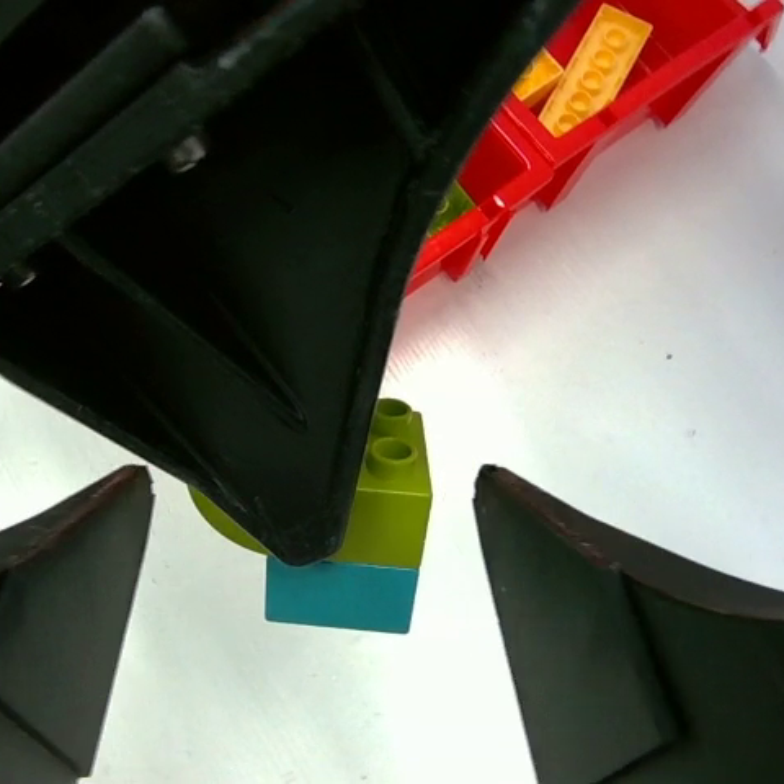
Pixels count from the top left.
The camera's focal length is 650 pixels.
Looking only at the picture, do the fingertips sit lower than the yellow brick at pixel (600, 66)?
Yes.
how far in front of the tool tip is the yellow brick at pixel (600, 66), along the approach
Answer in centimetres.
28.9 cm.
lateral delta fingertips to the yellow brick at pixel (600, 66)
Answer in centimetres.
Right: 16.0 cm.
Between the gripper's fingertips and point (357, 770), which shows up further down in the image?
Point (357, 770).
